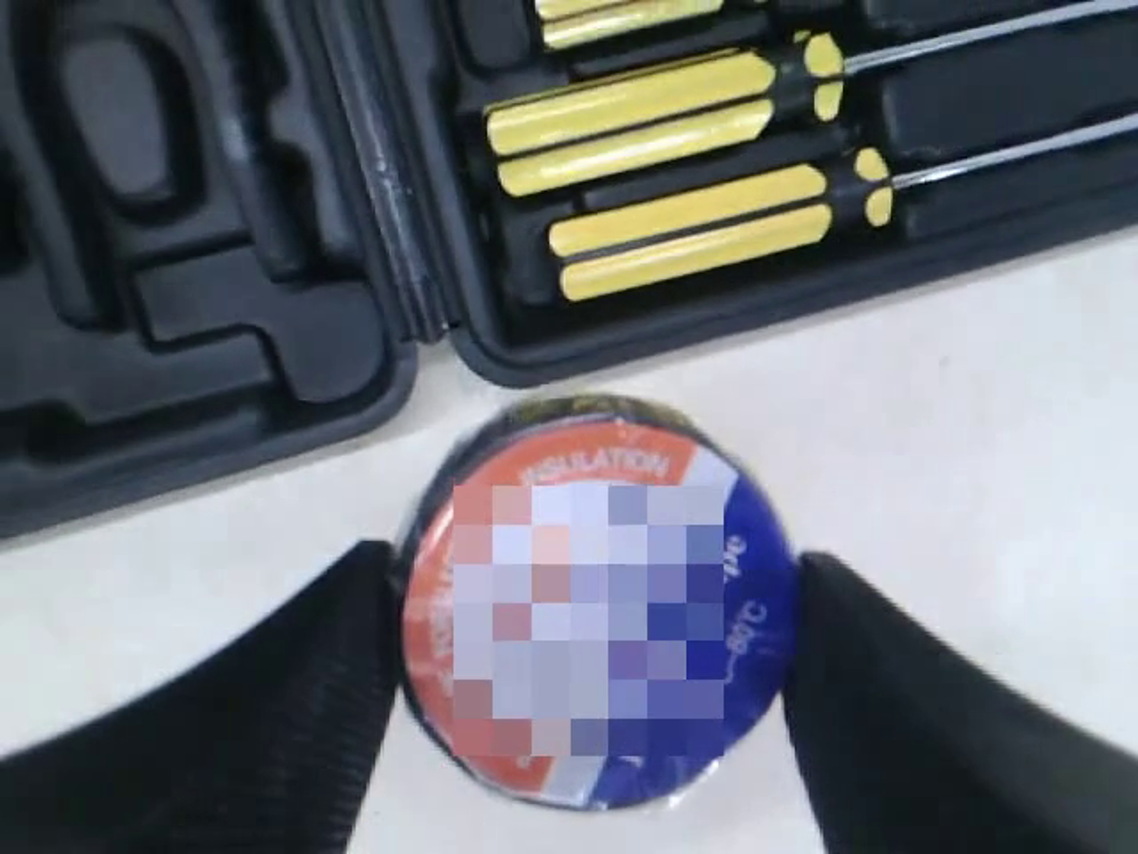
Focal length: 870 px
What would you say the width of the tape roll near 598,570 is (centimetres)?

The real-world width of the tape roll near 598,570 is close to 4.9cm.

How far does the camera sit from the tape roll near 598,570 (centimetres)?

The distance from the camera to the tape roll near 598,570 is 10.9cm.

